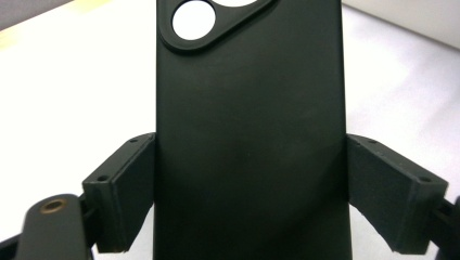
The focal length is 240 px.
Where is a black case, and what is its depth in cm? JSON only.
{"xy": [251, 197], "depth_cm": 8.6}
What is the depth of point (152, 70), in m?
0.247
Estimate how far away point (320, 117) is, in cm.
8.4
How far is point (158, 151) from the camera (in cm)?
8.9
